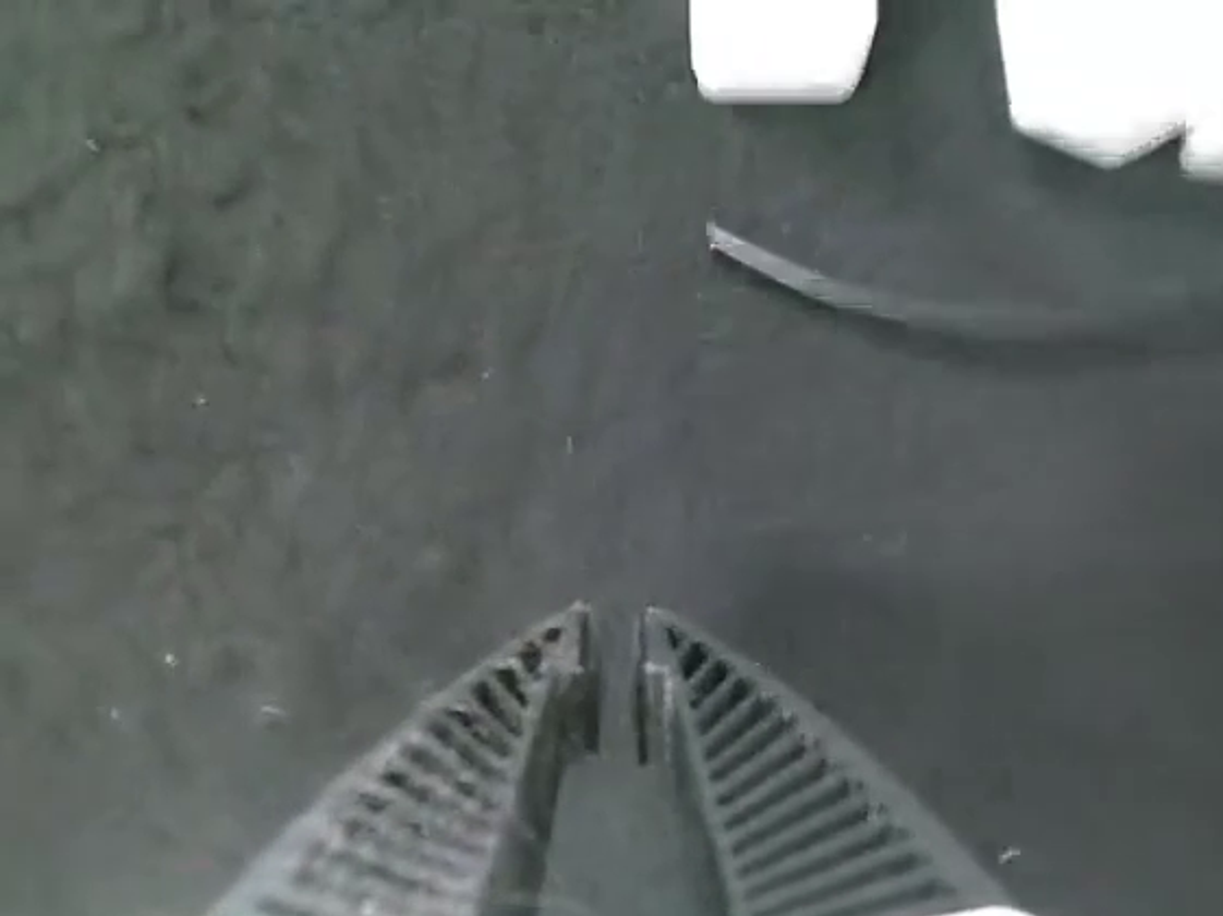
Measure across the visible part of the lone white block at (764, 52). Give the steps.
Physical span: about 3.0 cm
Edge pixels: (692, 52), (868, 52)
Span in the image = 868 - 692 = 176 px
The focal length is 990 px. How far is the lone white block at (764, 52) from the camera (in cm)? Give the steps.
Distance from the camera = focal length * physical span / span in the image = 990 * 3.0 / 176 = 16.9 cm
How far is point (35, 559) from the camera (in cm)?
15.6
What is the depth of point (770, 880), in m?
0.09
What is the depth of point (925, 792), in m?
0.15
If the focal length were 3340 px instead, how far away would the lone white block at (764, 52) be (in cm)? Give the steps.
Distance from the camera = focal length * physical span / span in the image = 3340 * 3.0 / 176 = 56.9 cm
